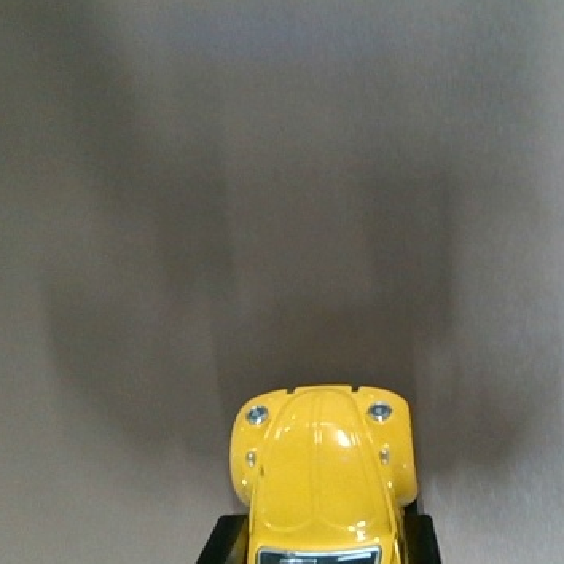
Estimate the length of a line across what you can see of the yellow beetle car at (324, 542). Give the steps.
Real span ≈ 3.3 cm
Opposite edges: (249, 542), (403, 542)
Apparent span = 403 − 249 = 154 px
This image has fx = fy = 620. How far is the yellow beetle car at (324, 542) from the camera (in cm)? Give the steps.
Depth = focal length × real span / apparent span = 620 × 3.3 / 154 = 13.3 cm
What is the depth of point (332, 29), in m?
0.15
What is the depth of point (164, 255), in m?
0.17
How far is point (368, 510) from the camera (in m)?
0.13
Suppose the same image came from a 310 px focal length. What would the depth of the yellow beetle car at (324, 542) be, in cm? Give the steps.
Depth = focal length × real span / apparent span = 310 × 3.3 / 154 = 6.6 cm
